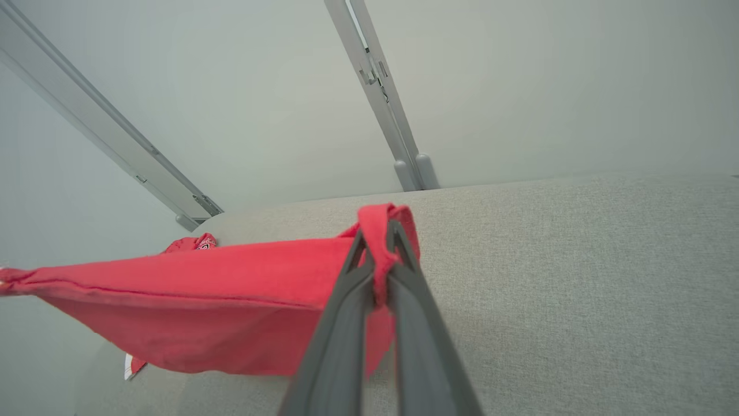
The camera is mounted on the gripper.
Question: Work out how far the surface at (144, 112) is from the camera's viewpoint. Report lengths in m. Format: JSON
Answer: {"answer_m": 1.023}

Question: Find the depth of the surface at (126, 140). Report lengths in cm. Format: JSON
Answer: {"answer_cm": 108.9}

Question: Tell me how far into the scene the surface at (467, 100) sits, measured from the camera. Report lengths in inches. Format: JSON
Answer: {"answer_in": 25.3}

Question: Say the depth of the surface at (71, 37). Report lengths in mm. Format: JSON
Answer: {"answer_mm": 854}

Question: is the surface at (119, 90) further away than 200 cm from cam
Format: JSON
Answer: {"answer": false}

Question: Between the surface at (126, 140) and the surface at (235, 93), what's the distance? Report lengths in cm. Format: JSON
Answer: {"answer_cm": 61.7}

